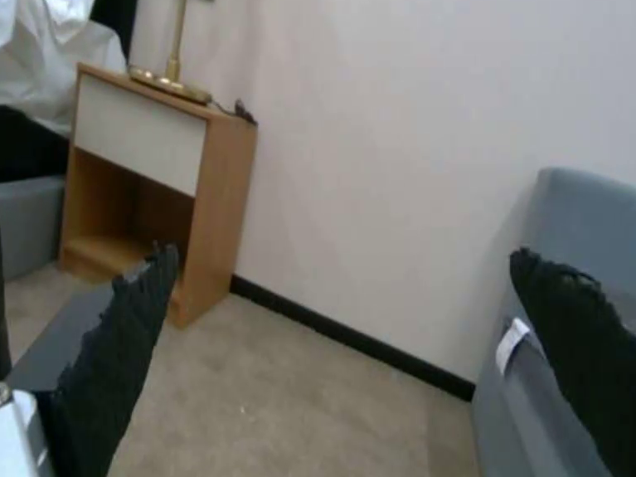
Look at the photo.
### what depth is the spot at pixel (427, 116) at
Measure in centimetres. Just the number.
121.9

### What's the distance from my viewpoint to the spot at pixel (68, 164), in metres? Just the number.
1.100

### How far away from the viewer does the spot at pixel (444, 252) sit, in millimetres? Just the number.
1239

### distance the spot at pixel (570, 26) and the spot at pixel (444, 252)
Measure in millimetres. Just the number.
558

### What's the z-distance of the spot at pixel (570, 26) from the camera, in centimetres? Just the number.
111.5

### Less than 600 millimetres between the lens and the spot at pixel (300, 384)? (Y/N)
N.

